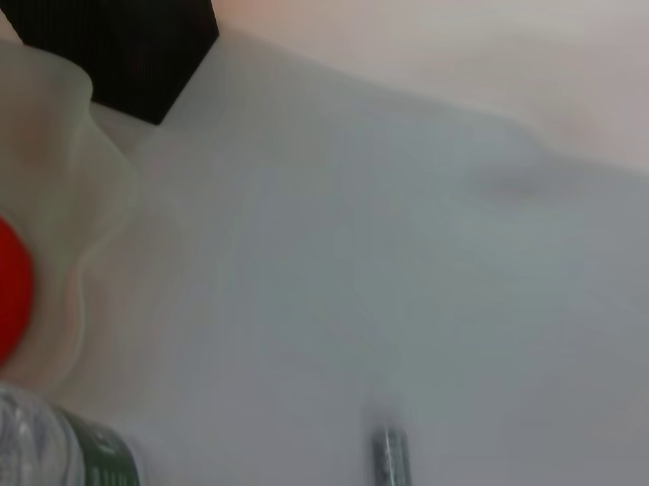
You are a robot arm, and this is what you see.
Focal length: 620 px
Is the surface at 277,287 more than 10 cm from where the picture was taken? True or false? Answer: true
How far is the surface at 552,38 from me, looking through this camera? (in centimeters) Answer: 35.3 cm
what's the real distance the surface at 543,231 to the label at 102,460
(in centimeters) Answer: 21.8 cm
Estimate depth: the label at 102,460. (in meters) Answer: 0.206 m
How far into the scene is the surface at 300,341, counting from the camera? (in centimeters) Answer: 28.3 cm
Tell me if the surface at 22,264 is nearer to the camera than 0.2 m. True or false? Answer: false
